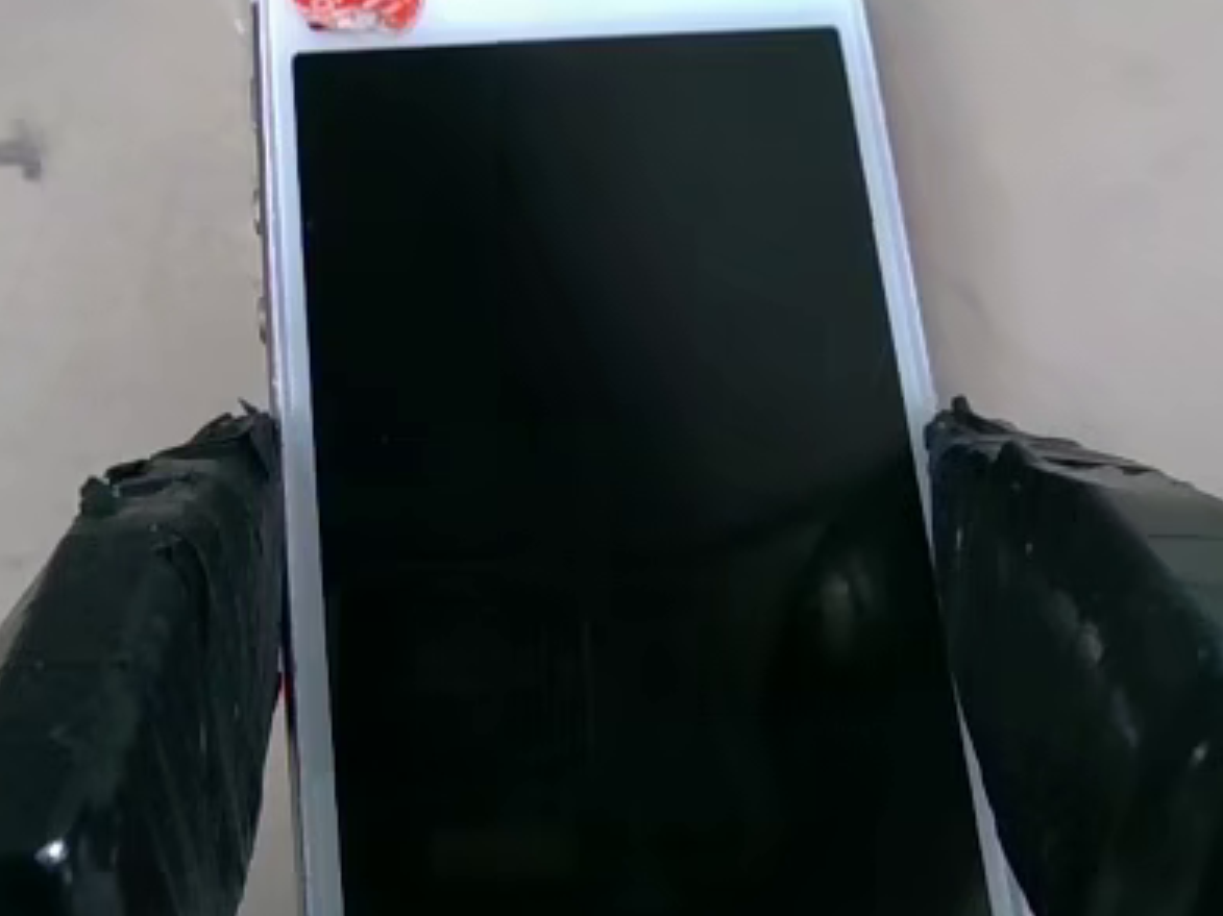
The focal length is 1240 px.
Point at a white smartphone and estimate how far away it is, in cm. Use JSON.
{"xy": [645, 839], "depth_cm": 9.0}
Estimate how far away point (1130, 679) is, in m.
0.066
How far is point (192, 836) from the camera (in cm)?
6.8
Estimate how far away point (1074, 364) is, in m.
0.117
